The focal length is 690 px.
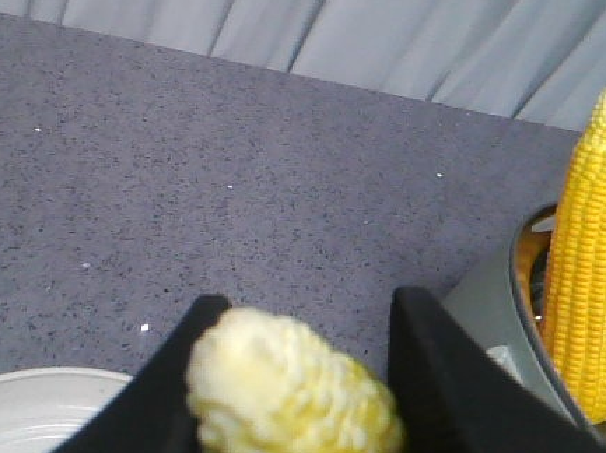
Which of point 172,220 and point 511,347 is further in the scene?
point 172,220

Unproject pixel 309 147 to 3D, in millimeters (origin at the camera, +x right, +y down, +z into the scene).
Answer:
(6, -69, 601)

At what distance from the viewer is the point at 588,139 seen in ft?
1.221

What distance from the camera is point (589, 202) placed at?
36.7 cm

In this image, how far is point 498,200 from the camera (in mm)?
674

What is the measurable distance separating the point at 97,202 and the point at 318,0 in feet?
1.004

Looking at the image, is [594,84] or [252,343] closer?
[252,343]

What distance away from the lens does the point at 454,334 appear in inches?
3.80

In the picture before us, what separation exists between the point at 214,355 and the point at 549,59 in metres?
0.783

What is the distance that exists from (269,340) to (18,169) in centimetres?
40.2

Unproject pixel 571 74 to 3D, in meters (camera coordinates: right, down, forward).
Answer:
(0.312, -0.177, 0.800)

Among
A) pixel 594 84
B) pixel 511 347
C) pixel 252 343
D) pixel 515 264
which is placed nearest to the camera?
pixel 252 343

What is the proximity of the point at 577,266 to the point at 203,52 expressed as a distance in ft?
1.311

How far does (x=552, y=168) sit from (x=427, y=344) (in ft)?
2.410

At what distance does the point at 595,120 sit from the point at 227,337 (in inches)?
13.33

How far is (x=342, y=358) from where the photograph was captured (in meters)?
0.093

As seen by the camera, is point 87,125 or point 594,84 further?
point 594,84

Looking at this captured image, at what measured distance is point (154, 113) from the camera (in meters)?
0.543

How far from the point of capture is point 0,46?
20.48 inches

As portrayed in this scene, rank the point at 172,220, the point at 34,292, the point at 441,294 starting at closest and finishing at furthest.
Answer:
the point at 34,292 → the point at 172,220 → the point at 441,294

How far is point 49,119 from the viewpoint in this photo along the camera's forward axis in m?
0.488

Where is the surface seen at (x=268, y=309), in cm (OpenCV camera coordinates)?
(-2.2, 5.3, 45.0)

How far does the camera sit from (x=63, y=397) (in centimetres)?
33.0
